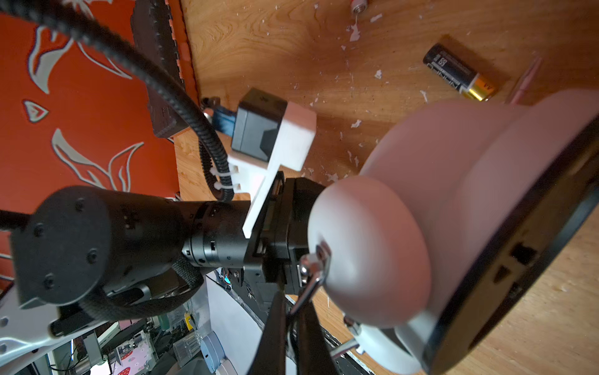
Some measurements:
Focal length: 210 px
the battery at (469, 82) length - 49 mm
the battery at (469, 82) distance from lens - 138 mm
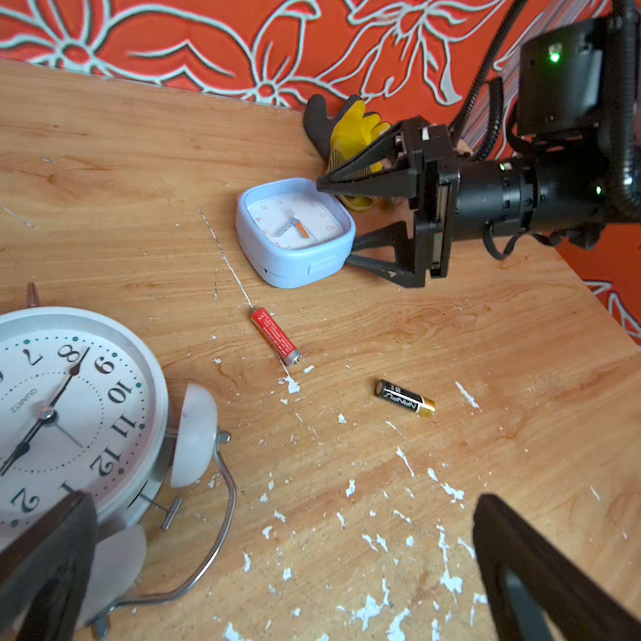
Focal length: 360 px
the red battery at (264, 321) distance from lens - 277 mm
